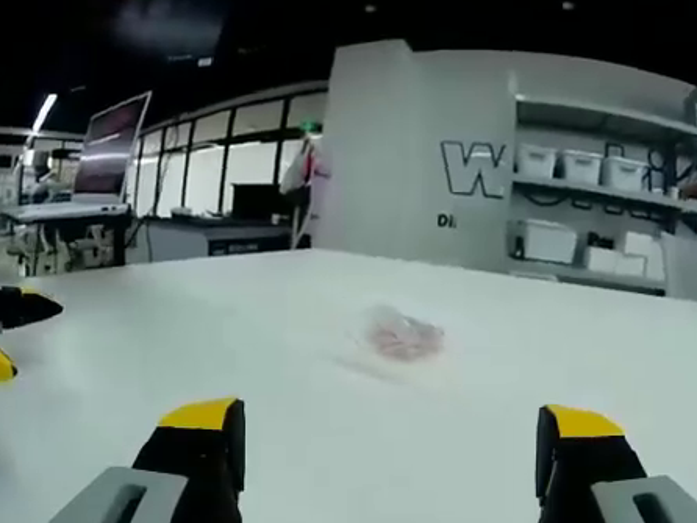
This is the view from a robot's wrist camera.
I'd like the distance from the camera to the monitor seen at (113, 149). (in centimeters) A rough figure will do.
58 cm
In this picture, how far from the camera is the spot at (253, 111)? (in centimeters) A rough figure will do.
419 cm
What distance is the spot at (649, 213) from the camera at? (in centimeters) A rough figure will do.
197 cm
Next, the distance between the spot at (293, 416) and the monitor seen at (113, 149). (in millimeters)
721 mm
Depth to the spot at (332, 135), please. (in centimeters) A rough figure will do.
296 cm
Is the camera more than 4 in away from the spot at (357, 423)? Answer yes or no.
yes
